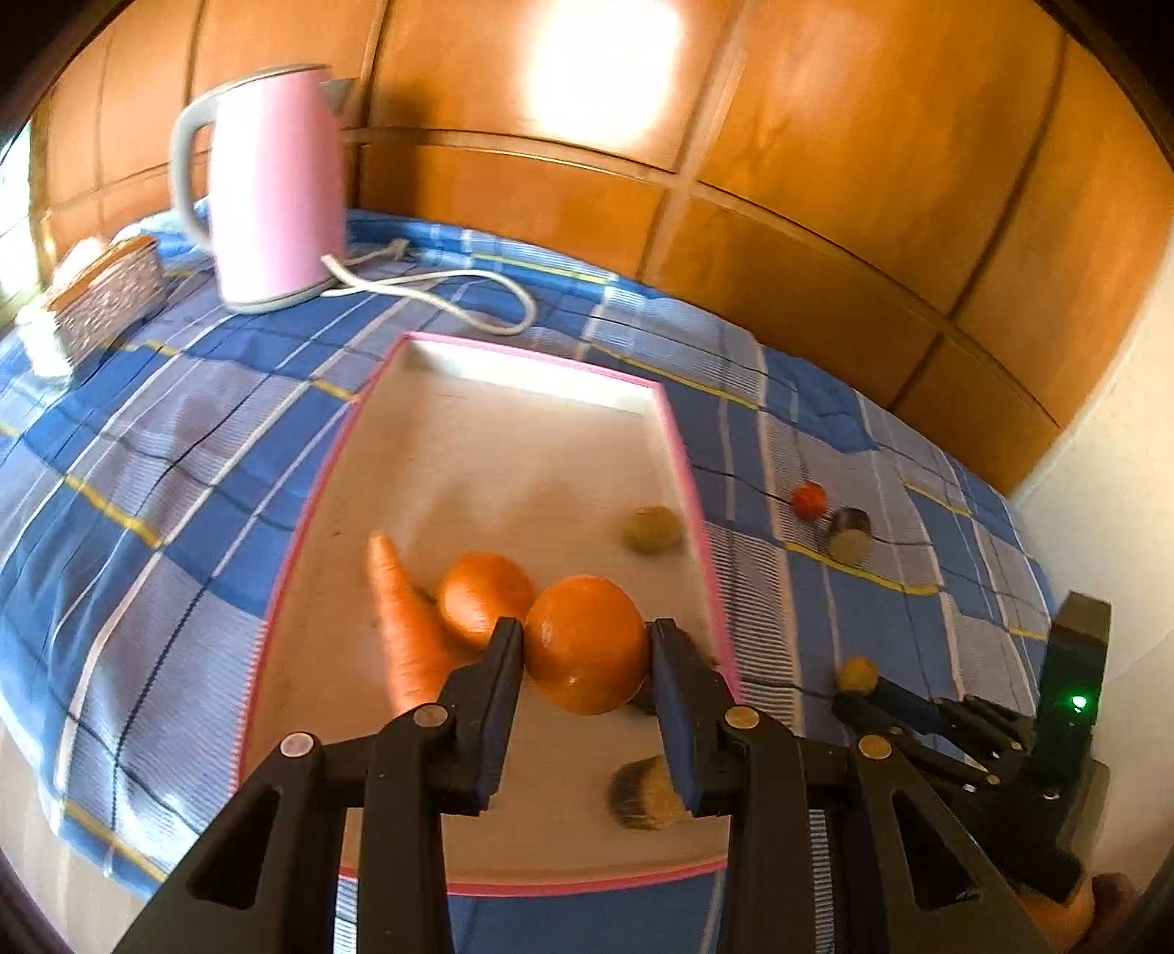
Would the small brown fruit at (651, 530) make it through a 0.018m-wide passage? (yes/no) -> No.
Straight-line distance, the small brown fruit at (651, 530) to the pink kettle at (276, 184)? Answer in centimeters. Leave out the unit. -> 41.3
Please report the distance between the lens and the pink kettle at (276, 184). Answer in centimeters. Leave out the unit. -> 23.8
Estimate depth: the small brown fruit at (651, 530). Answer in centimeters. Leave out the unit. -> 23.5
